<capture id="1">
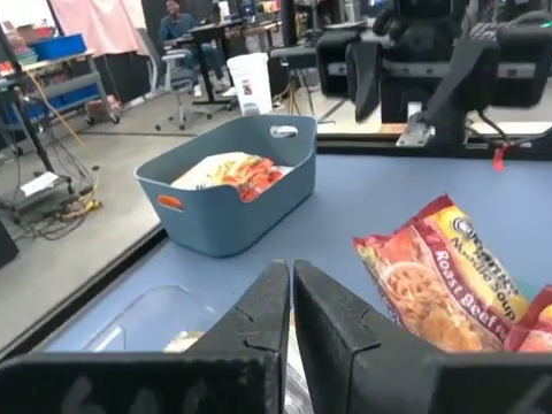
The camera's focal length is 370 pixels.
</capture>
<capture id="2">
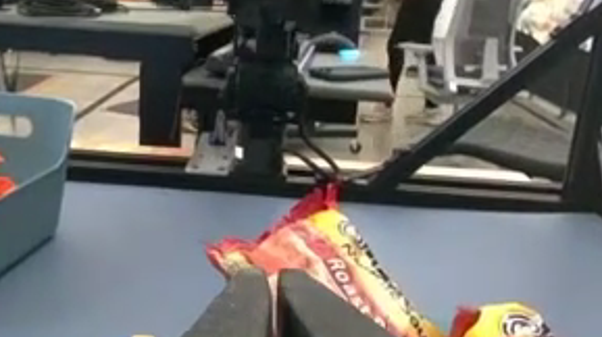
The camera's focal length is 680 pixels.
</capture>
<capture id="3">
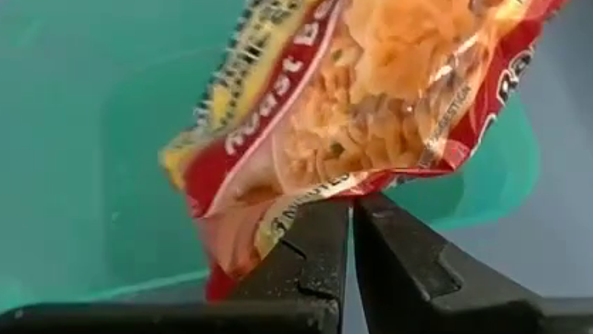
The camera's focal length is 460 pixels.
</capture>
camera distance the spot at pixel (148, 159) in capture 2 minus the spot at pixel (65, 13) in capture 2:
-0.40 m.
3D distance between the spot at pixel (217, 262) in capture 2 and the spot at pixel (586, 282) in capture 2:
0.42 m.
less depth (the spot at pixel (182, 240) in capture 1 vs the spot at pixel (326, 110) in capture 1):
The spot at pixel (182, 240) in capture 1.
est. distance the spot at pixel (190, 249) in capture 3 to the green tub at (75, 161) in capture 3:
0.08 m.
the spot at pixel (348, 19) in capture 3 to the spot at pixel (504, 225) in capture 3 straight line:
0.12 m.
